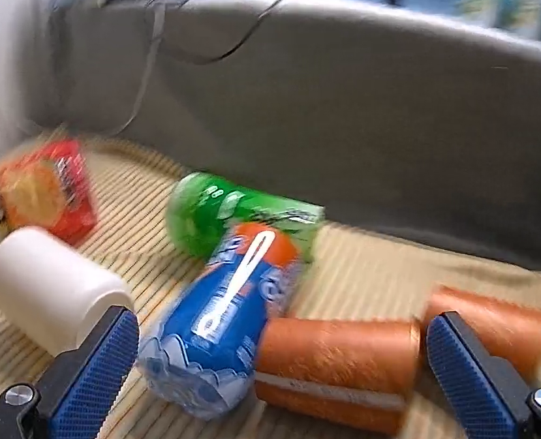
nearer item, the copper cup located at (337, 364) vs point (72, 119): copper cup located at (337, 364)
nearest pick (the blue cup located at (229, 321), point (374, 162)): blue cup located at (229, 321)
direct distance the blue cup located at (229, 321)–the copper cup located at (337, 364) (mm): 62
depth reading for point (107, 327) (mm): 98
range point (107, 327) to point (170, 227) (mm): 228
measured depth of point (170, 227) (mm): 322
camera-to-point (273, 291) distance (mm): 250
distance from camera to point (85, 14) (mm): 453
